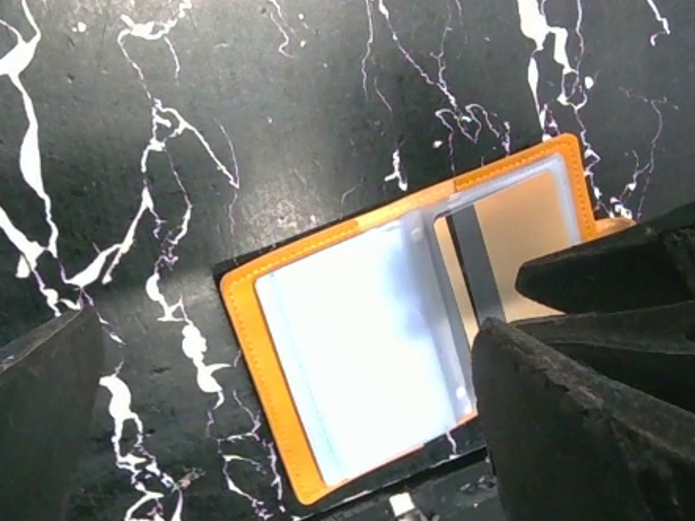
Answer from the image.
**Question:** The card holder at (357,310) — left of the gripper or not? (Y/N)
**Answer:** N

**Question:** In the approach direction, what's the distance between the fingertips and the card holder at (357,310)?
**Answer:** Around 6.7 cm

